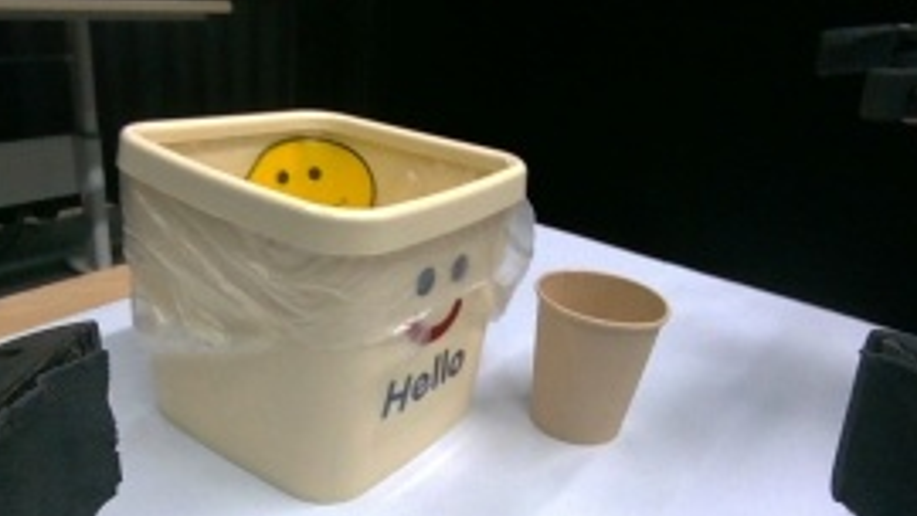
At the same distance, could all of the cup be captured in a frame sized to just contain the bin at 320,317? yes
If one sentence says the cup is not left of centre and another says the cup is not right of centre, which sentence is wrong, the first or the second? the second
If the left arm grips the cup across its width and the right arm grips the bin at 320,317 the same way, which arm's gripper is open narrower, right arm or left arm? left arm
